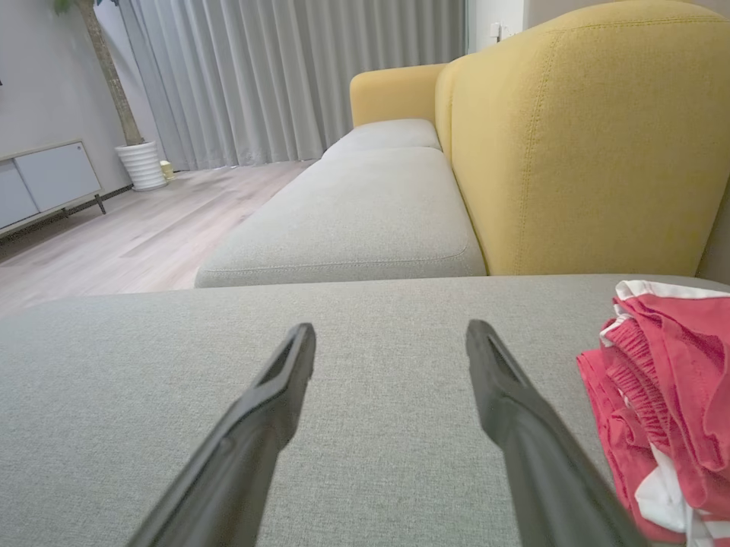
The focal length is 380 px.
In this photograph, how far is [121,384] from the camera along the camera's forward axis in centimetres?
36.0

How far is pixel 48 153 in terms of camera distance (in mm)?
2356

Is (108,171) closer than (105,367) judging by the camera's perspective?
No

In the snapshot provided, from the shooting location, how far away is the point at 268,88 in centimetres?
369.2

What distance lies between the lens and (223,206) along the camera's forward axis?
2.58 metres

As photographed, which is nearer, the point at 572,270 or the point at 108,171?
the point at 572,270

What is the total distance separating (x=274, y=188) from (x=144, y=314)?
251.0cm

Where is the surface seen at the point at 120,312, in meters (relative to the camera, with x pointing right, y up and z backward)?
(-0.333, -0.054, -0.522)

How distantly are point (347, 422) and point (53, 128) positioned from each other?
3537 mm

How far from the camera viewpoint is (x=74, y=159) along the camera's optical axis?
8.321 feet

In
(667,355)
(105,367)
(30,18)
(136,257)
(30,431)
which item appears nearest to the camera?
(667,355)

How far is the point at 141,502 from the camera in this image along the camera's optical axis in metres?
0.25

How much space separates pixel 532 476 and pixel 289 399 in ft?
0.17

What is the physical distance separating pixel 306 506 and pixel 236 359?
0.18 metres

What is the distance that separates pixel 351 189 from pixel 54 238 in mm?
2333

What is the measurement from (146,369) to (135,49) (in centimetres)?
436.6

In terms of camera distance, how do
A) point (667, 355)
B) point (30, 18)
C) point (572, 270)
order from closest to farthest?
point (667, 355) → point (572, 270) → point (30, 18)

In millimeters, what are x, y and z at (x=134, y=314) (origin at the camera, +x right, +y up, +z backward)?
(-304, -55, -503)

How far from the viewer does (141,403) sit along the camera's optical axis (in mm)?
332

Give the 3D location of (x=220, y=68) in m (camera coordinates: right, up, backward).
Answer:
(-1.332, 1.896, -3.667)

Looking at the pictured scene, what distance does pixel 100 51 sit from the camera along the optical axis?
3.08 metres

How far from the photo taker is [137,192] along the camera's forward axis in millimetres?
3344

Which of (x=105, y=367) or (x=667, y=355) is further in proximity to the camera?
(x=105, y=367)
